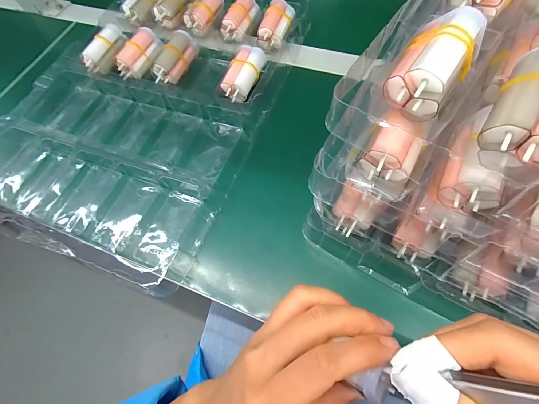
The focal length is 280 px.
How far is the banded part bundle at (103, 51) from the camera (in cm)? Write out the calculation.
Edge pixels: (120, 29), (88, 70)
True size ≈ 6.8 cm
Size in the image = √((120 - 88)² + (70 - 29)²) = 52 px
Depth = focal length × true size / size in the image = 280 × 6.8 / 52 = 36.6 cm
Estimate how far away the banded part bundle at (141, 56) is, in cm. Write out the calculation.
Edge pixels: (152, 31), (121, 76)
True size ≈ 7.1 cm
Size in the image = √((152 - 121)² + (76 - 31)²) = 55 px
Depth = focal length × true size / size in the image = 280 × 7.1 / 55 = 36.1 cm
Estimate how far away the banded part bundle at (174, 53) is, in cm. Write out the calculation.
Edge pixels: (188, 33), (156, 83)
True size ≈ 7.4 cm
Size in the image = √((188 - 156)² + (83 - 33)²) = 59 px
Depth = focal length × true size / size in the image = 280 × 7.4 / 59 = 35.1 cm
